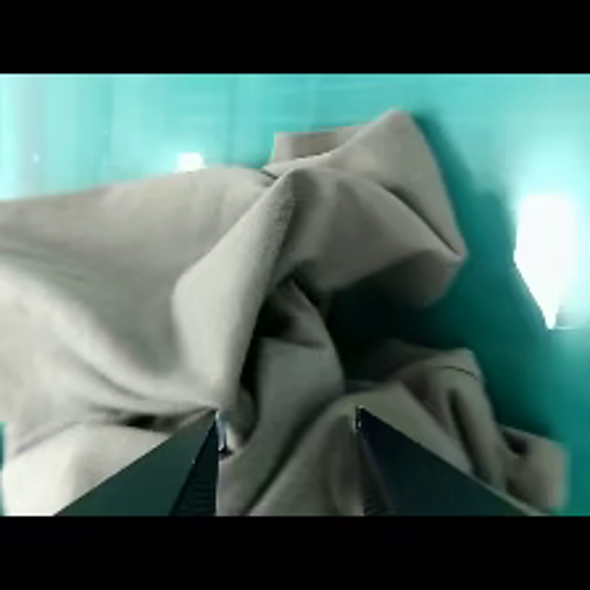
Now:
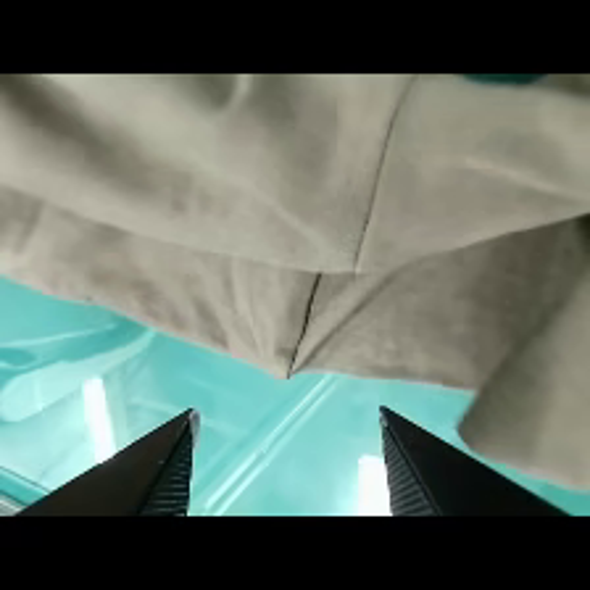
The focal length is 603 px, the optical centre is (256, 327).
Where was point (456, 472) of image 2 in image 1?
on the gripper
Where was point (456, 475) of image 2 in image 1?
on the gripper
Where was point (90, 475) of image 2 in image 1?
on the gripper
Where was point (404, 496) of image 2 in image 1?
on the gripper
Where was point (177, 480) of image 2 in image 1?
on the gripper
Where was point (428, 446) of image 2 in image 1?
on the gripper
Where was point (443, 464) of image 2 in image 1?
on the gripper
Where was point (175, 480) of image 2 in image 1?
on the gripper
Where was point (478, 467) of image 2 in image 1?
on the gripper
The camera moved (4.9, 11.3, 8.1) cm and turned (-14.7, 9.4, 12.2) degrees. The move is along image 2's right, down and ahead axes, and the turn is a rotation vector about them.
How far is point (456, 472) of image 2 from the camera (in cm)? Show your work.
Match in image 1: it moves with the camera, so can't triangulate
Depth ≈ 12.2 cm
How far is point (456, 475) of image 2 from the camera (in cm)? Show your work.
Match in image 1: it moves with the camera, so can't triangulate
Depth ≈ 12.1 cm
